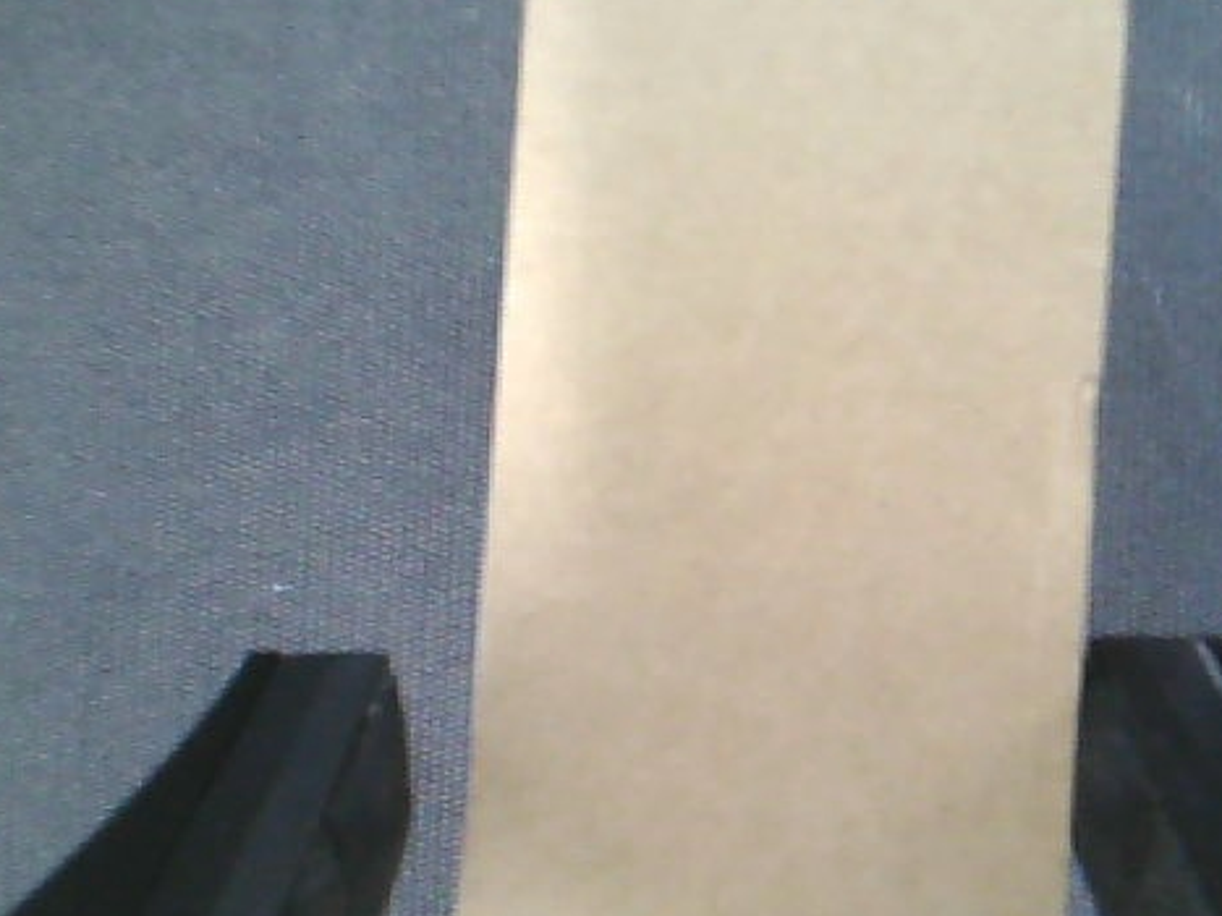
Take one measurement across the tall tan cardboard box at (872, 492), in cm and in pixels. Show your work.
Real size ≈ 5.1 cm
Opposite edges: (494, 467), (1090, 507)
Apparent size = √((1090 − 494)² + (507 − 467)²) = 597 px
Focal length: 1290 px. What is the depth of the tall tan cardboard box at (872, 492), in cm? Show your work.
Distance = focal length × real size ÷ apparent size = 1290 × 5.1 ÷ 597 = 11.0 cm
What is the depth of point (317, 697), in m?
0.10
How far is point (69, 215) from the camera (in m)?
0.26
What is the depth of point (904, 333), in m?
0.11
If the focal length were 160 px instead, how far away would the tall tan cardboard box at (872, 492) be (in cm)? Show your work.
Distance = focal length × real size ÷ apparent size = 160 × 5.1 ÷ 597 = 1.4 cm
